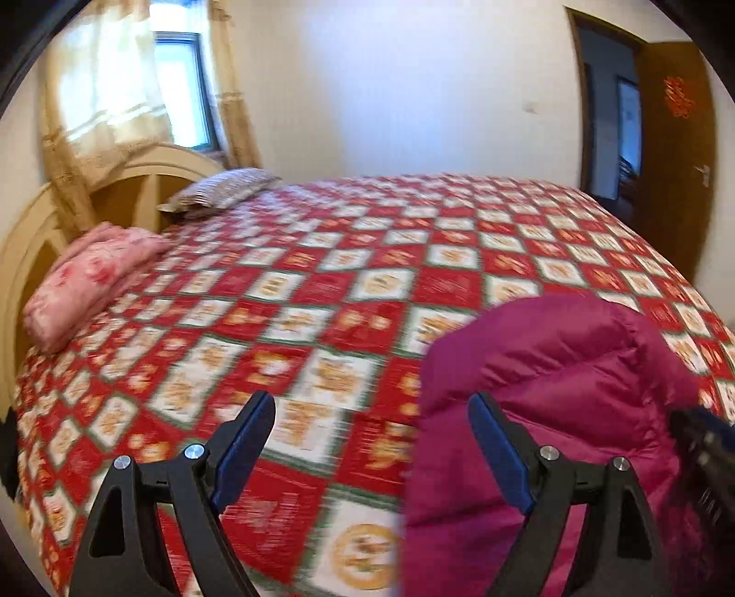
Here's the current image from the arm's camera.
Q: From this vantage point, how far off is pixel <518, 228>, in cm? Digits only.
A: 56.9
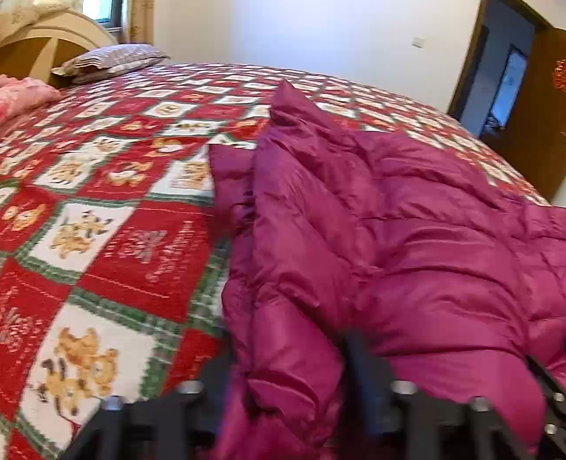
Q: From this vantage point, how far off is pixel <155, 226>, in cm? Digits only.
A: 18.3
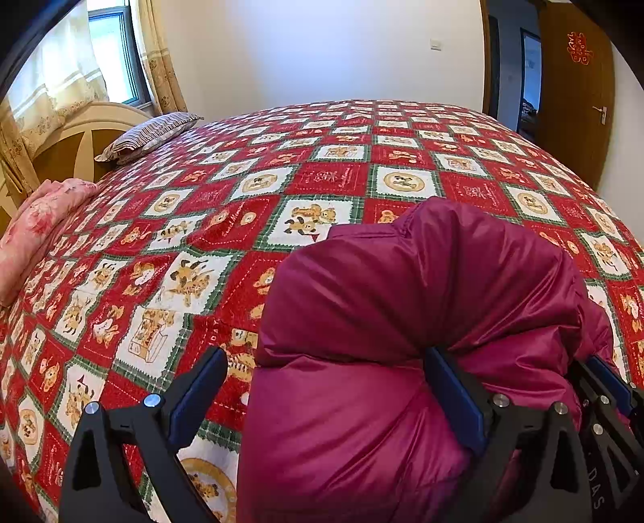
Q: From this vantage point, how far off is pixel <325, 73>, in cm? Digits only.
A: 147.7
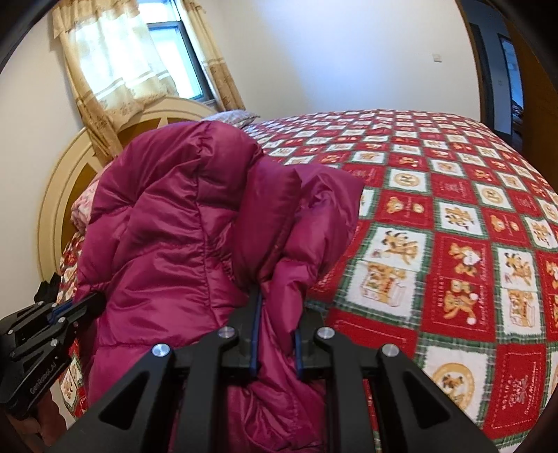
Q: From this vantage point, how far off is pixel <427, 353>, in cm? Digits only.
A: 13.1
